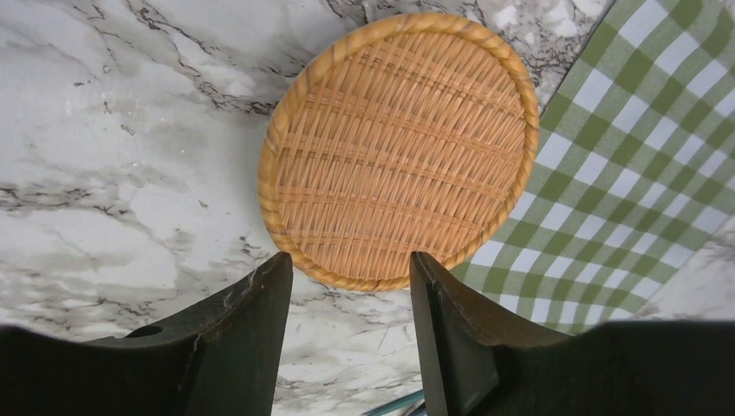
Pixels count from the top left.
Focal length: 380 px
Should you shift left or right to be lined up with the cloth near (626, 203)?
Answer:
Right.
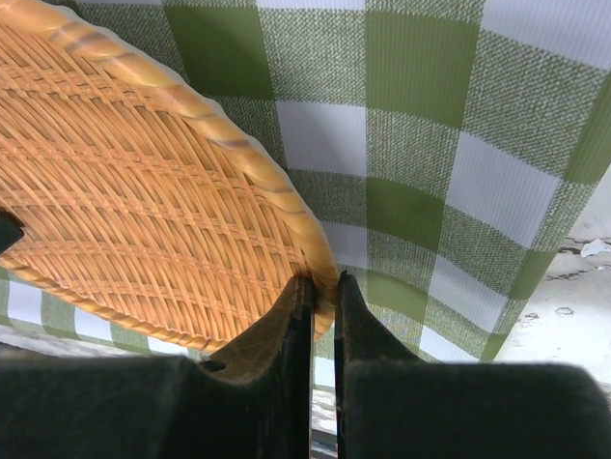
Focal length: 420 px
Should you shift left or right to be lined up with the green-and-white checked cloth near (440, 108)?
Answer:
Right.
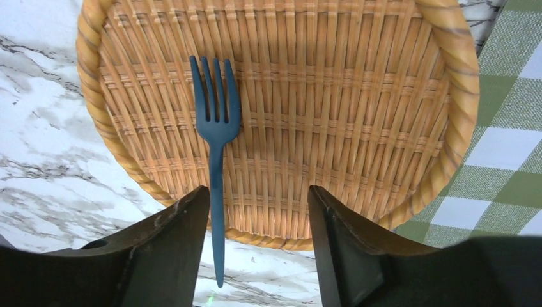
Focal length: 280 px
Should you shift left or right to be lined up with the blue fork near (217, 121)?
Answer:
Left.
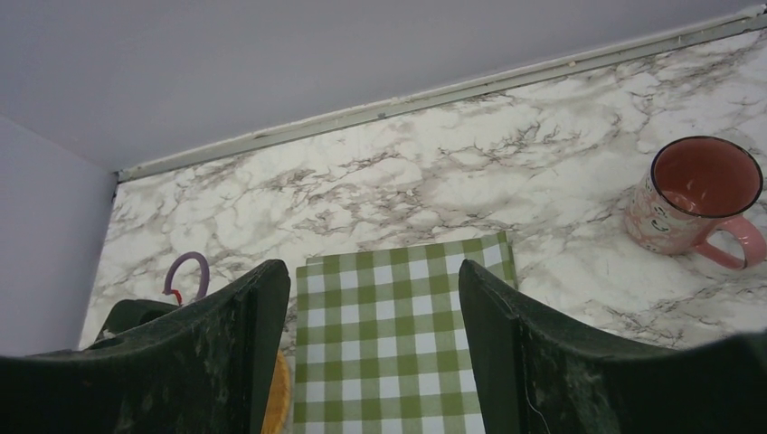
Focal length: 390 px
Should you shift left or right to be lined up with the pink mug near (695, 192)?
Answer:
Right.
